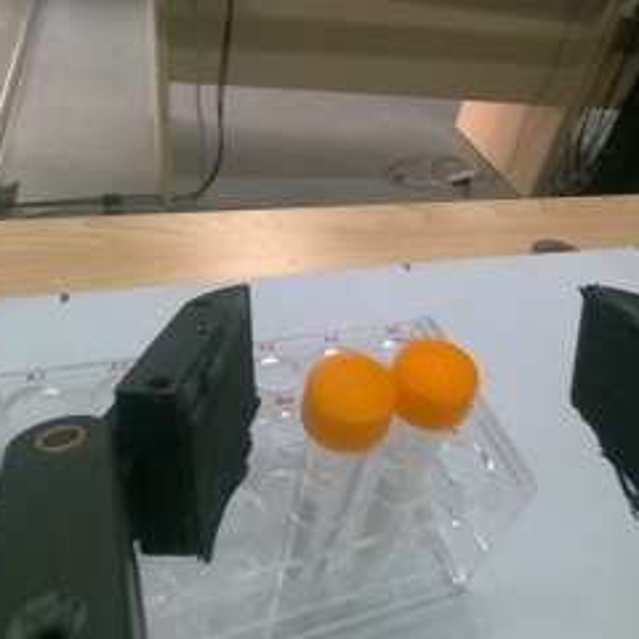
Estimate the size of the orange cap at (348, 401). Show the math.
Physical size ≈ 2.2 cm
Opposite edges: (339, 451), (358, 355)
Apparent size = √((358 - 339)² + (451 - 355)²) = 98 px
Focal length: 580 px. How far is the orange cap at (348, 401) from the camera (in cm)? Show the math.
Distance = focal length × physical size / apparent size = 580 × 2.2 / 98 = 13.0 cm
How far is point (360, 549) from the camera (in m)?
0.181
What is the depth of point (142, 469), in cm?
7.5
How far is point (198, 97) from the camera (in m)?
1.728
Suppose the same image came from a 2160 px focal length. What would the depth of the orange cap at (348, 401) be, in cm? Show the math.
Distance = focal length × physical size / apparent size = 2160 × 2.2 / 98 = 48.5 cm
